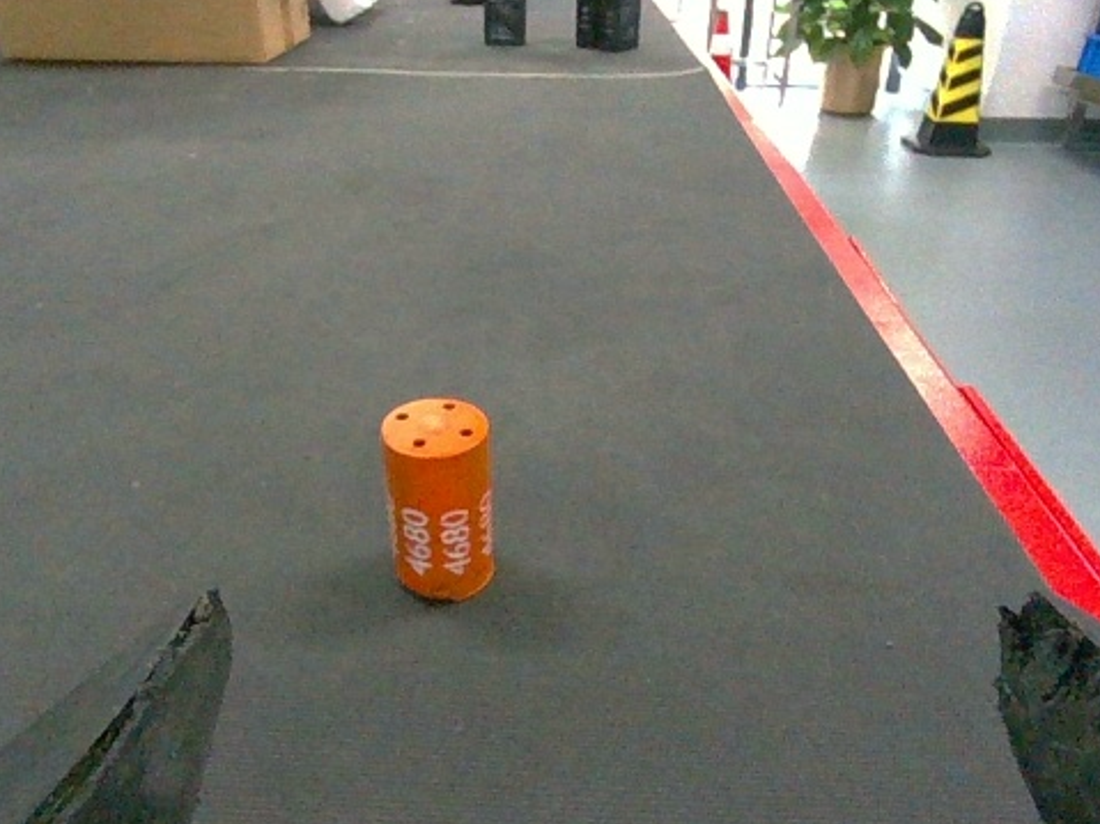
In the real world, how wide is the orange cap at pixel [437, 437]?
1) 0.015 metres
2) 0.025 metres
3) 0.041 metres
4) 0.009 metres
3
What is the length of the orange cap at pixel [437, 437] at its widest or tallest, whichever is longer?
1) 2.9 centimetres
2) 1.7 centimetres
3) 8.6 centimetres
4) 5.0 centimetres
3
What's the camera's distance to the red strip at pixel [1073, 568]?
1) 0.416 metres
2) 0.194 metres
1
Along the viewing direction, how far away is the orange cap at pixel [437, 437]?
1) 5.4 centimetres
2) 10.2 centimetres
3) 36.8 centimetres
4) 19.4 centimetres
3
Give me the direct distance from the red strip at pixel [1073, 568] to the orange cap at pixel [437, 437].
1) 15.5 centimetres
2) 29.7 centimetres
2
